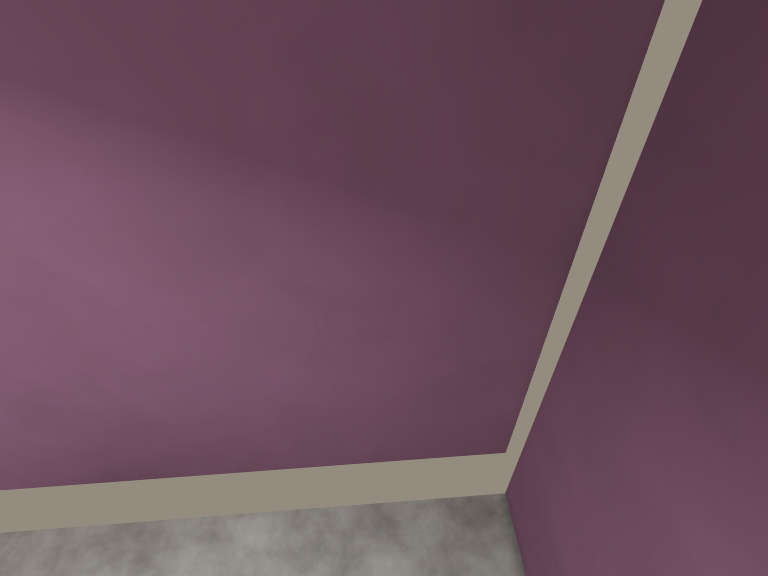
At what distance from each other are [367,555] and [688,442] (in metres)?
1.435

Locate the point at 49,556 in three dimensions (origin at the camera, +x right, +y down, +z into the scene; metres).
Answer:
(-1.323, 1.062, 1.903)

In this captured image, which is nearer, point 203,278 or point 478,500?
point 203,278

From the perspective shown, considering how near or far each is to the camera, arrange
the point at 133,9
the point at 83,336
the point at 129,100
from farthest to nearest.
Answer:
the point at 83,336
the point at 129,100
the point at 133,9

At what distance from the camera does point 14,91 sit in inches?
37.43

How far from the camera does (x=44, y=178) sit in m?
1.085

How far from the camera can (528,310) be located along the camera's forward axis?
1520 millimetres

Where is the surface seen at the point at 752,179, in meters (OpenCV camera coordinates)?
(0.523, -0.154, 0.683)

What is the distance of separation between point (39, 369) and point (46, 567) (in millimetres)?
914

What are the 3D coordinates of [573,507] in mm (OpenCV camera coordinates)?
(536, 621, 1362)

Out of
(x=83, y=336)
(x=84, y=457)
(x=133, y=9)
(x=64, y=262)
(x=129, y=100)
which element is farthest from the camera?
(x=84, y=457)

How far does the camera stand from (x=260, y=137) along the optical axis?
3.460 feet

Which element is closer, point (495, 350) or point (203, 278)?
point (203, 278)

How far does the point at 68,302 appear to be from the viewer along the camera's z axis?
4.439 feet

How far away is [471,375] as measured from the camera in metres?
1.746

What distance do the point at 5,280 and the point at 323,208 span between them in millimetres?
880

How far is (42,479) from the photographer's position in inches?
80.77

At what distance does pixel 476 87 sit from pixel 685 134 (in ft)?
1.333

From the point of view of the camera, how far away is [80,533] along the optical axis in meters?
1.964

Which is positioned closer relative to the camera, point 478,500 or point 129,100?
point 129,100

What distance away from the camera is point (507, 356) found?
168.2cm

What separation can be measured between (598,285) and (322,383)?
98.7 centimetres

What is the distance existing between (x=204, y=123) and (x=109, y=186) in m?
0.290
